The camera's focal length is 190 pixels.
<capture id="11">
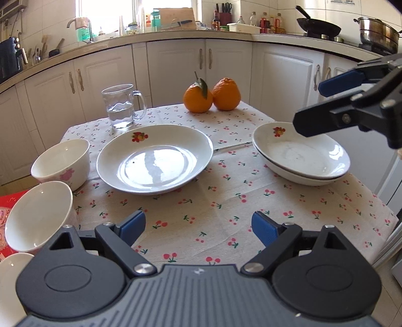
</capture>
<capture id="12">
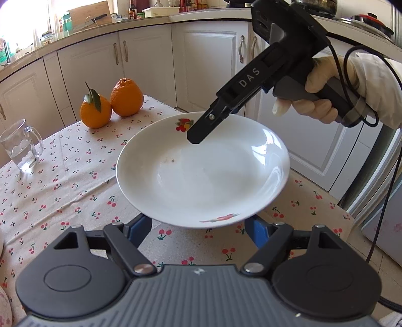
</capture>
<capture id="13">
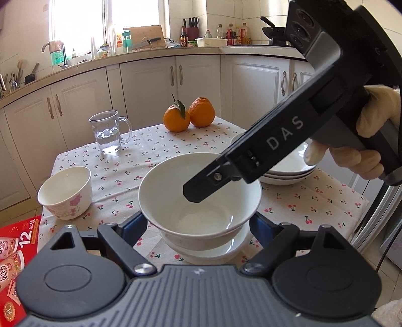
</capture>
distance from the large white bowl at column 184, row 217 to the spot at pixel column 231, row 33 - 171.1 cm
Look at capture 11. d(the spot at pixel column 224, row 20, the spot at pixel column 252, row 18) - 25.8 cm
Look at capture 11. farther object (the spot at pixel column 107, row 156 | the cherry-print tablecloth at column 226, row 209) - the spot at pixel column 107, row 156
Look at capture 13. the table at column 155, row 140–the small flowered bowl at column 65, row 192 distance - 27.7 cm
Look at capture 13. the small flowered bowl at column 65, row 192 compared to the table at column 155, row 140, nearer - the small flowered bowl
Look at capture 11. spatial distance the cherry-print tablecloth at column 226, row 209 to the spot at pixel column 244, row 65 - 128.8 cm
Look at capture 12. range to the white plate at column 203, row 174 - 19.3 cm
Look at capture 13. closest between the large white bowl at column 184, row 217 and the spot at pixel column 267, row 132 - the spot at pixel column 267, row 132
